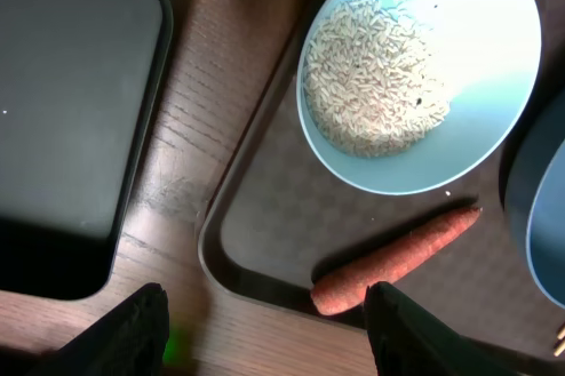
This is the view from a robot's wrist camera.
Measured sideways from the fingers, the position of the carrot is 8.4cm to the right.
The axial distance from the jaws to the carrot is 12.6cm.
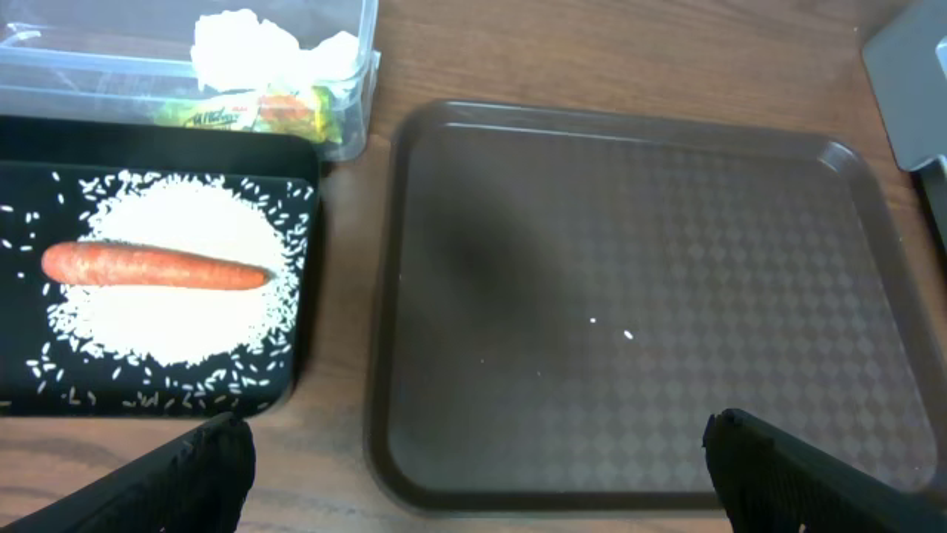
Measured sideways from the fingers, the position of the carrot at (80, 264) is 24.5cm to the left.
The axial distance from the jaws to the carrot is 19.4cm.
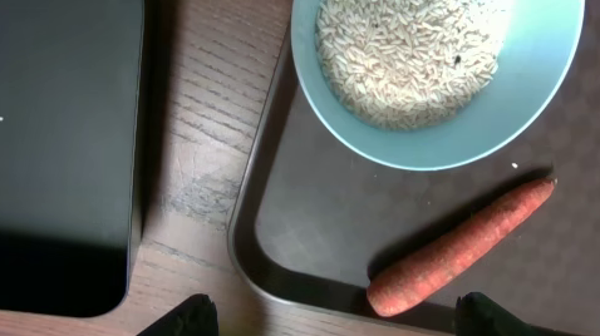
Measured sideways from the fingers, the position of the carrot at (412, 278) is 4.7cm to the right.
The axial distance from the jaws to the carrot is 11.9cm.
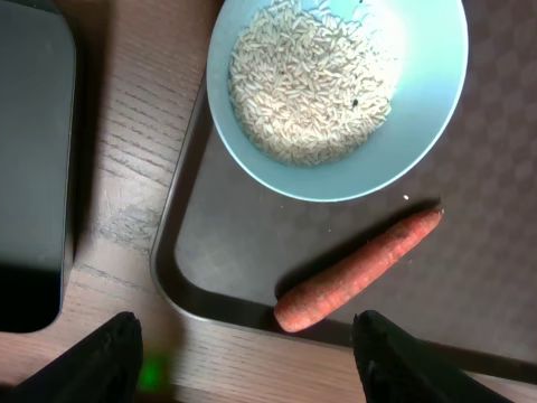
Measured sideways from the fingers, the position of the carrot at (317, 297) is 4.9cm to the right.
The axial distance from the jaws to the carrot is 11.9cm.
